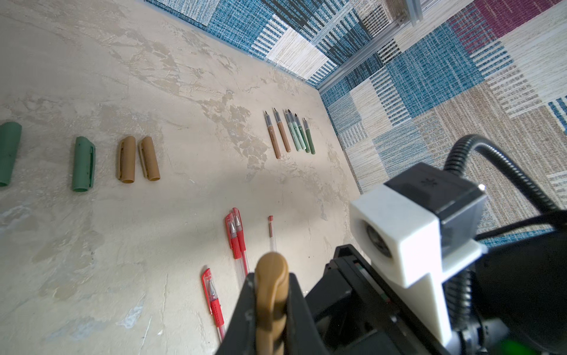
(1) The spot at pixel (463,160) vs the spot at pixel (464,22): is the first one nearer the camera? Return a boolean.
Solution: True
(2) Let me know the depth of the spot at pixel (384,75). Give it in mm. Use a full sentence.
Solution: From the lens, the spot at pixel (384,75) is about 749mm away.
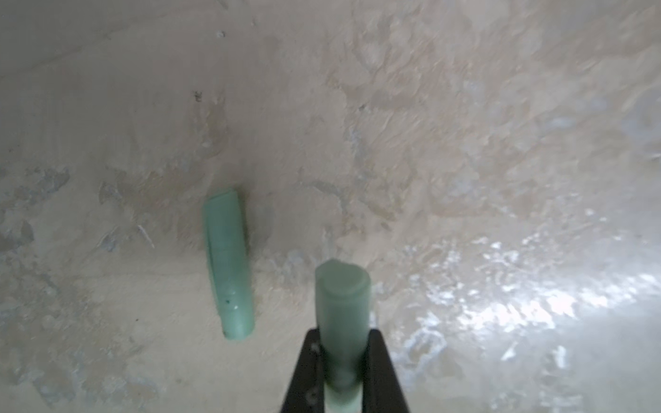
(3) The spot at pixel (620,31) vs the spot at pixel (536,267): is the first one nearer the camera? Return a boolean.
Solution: True
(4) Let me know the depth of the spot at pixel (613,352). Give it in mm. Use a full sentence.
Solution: From the lens, the spot at pixel (613,352) is about 121mm away.
